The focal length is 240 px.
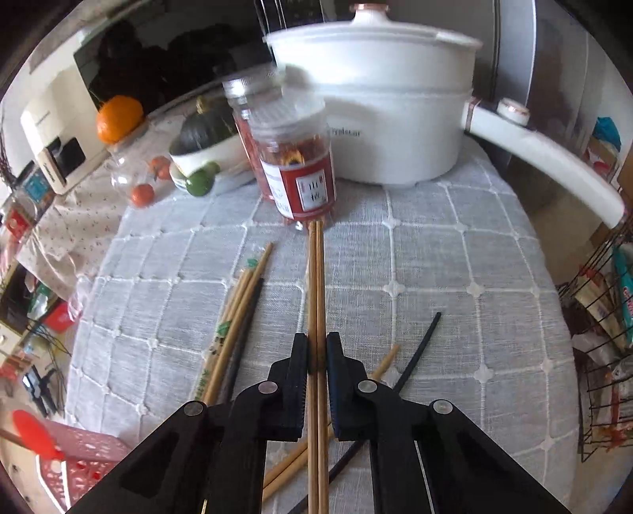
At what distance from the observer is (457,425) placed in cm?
5.2

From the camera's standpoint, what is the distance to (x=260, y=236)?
23.7cm

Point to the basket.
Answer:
[79, 458]

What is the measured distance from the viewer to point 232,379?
0.543 ft

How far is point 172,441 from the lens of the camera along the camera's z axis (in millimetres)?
45

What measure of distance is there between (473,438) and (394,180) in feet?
0.780

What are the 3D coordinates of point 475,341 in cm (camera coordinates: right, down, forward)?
(11.9, 4.8, 15.3)

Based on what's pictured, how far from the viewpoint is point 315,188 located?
0.602ft

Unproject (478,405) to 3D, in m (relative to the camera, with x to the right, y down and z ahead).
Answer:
(0.114, 0.091, 0.128)

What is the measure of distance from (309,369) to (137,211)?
39.5 centimetres

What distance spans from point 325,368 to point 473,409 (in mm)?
122

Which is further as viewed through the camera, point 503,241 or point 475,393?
point 503,241

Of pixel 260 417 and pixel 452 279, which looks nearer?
pixel 260 417

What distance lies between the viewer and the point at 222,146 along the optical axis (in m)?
0.220

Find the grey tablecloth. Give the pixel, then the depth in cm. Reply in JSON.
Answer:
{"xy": [435, 276], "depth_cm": 18.6}

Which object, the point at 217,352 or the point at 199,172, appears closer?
the point at 217,352

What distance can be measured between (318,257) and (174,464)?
126 millimetres

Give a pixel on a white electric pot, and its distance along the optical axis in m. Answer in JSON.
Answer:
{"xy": [379, 103], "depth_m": 0.156}

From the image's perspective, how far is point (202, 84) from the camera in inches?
11.62

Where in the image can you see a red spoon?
[31,435]

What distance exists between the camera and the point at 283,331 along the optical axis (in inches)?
7.21
